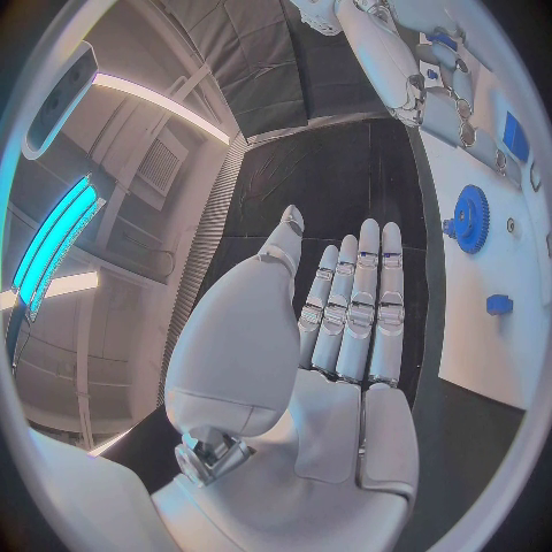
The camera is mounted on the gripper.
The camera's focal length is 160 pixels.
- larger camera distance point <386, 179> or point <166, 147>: Point <166, 147>
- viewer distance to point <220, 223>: 1.24 m
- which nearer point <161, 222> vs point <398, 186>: Point <398, 186>
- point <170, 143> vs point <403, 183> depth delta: 0.94 m
